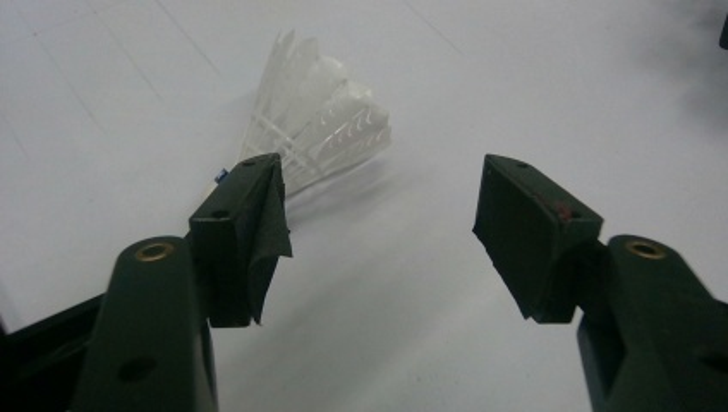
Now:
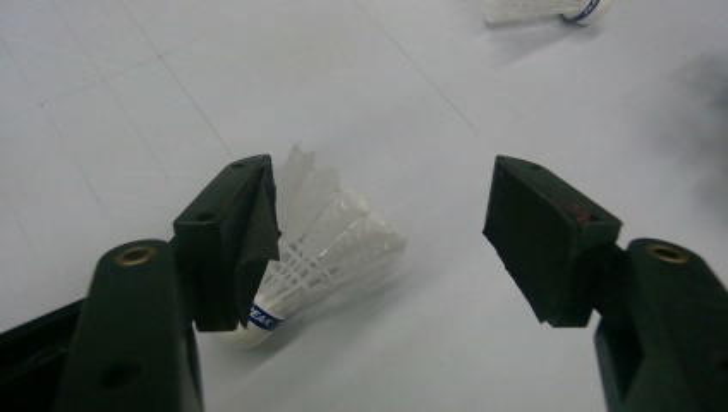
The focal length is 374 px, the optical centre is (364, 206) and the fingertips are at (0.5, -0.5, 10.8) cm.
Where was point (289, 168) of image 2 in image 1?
[271, 55]
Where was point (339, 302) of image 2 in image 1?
[327, 203]
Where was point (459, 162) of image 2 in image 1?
[444, 79]
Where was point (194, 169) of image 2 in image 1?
[185, 88]
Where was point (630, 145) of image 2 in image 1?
[615, 63]
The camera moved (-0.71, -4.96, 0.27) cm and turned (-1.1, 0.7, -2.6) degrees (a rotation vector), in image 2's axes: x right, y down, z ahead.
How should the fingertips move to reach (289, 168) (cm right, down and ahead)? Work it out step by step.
Same point in image 1: (271, 55)
Lens distortion: small
Without the rotation = (271, 55) rotated by (1.1, -0.7, 2.6) degrees = (273, 42)
Parallax in y = 42 − 168 = -126 px
Pixels from centre = 42 − 206 = -164 px
Depth = (focal length × move down − pixels from centre × move ahead) ÷ parallax = (374 × (-4.96) − (-164) × 0.27) ÷ (-126) = (-1855.04 − (-44.28)) ÷ (-126) = -1810.76 ÷ (-126) = 14.4 cm
Right of the camera = (x − centre x) × depth ÷ focal length = (289 − 364) × 14.4 ÷ 374 = -2.9 cm
Down from the camera = (y − centre y) × depth ÷ focal length = (168 − 206) × 14.4 ÷ 374 = -1.5 cm
From the fingertips = (right, down, depth) − fingertips = (-2.9, -1.5, 14.4) − (0.5, -0.5, 10.8) = (-3.4, -1.0, 3.6) cm
Between the fingers? no
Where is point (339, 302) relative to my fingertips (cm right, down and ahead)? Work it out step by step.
Same point in image 1: (327, 203)
Lens distortion: small
Without the rotation = (327, 203) rotated by (1.1, -0.7, 2.6) degrees = (323, 194)
Parallax in y = 194 − 302 = -108 px
Pixels from centre = 194 − 206 = -12 px
Depth = (focal length × move down − pixels from centre × move ahead) ÷ parallax = (374 × (-4.96) − (-12) × 0.27) ÷ (-108) = (-1855.04 − (-3.24)) ÷ (-108) = -1851.8 ÷ (-108) = 17.1 cm
Right of the camera = (x − centre x) × depth ÷ focal length = (339 − 364) × 17.1 ÷ 374 = -1.1 cm
Down from the camera = (y − centre y) × depth ÷ focal length = (302 − 206) × 17.1 ÷ 374 = 4.4 cm
From the fingertips = (right, down, depth) − fingertips = (-1.1, 4.4, 17.1) − (0.5, -0.5, 10.8) = (-1.6, 4.9, 6.3) cm
Between the fingers? no
